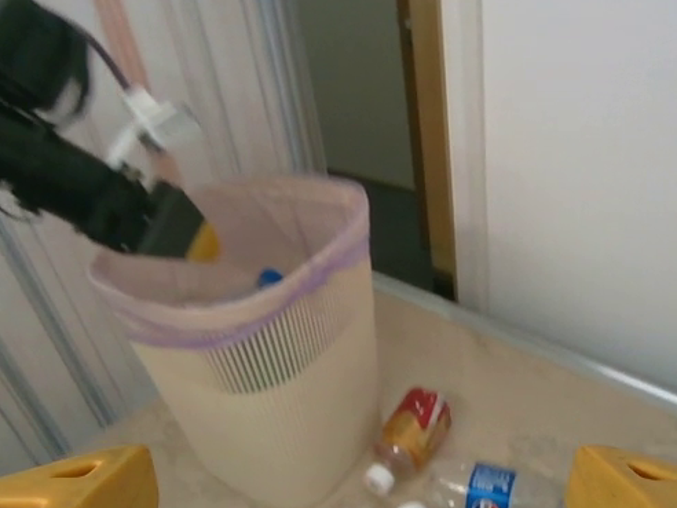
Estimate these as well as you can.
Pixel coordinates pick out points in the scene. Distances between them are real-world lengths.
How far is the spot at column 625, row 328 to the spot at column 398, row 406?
34.9 cm.

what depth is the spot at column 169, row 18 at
74.8 cm.

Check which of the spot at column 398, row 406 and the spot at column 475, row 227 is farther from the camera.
The spot at column 475, row 227.

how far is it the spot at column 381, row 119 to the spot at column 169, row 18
214.7 cm.

